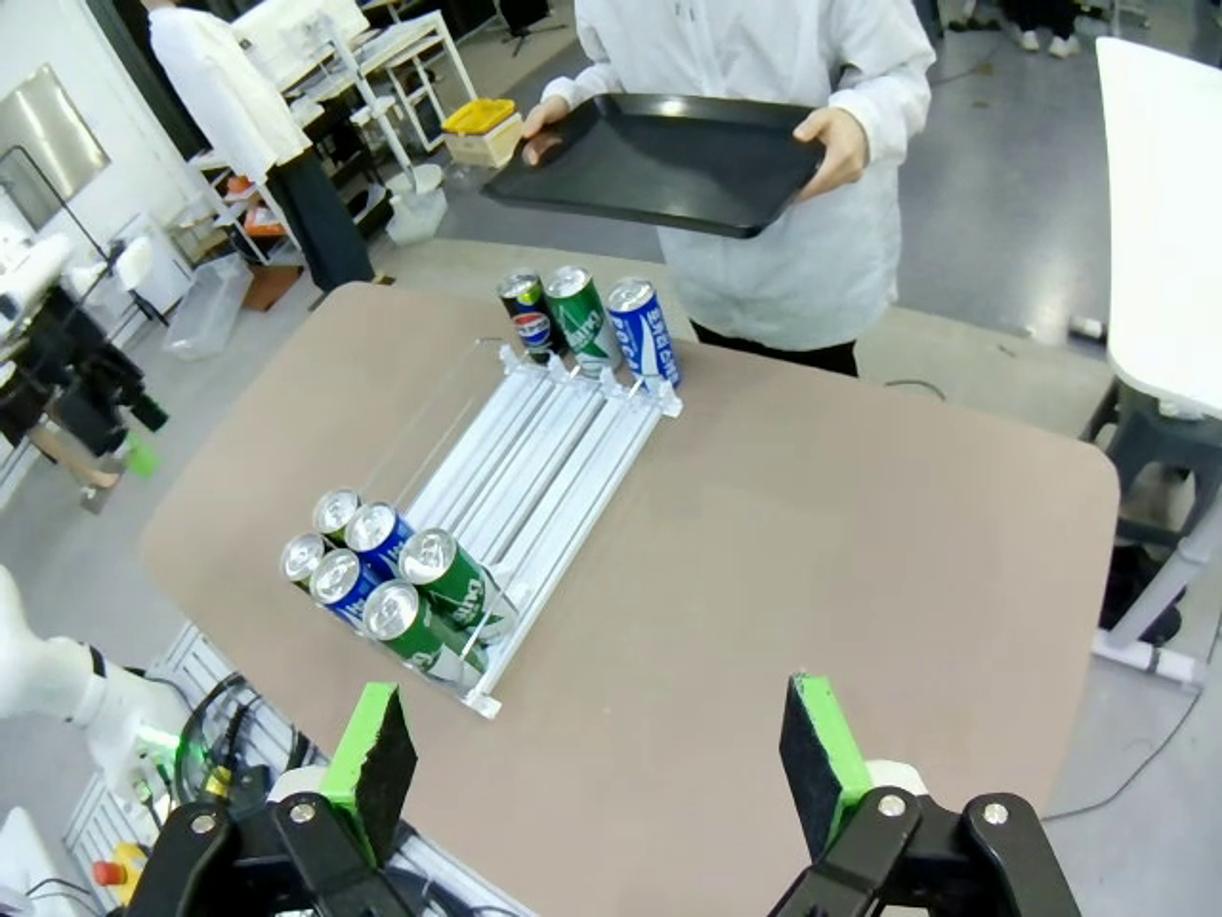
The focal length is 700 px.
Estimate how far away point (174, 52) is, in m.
1.603
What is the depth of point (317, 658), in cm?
69.3
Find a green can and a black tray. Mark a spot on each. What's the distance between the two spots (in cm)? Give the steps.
Green can: at (434, 562), depth: about 53.7 cm
Black tray: at (701, 148), depth: about 69.2 cm
Gap in the image plane: about 48.6 cm
Depth gap = 69.2 - 53.7 = 15.5 cm
Total distance = sqrt(gap in the image plane^2 + depth gap^2) = sqrt(48.6^2 + 15.5^2) = 51.0 cm
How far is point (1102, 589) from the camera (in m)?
0.497
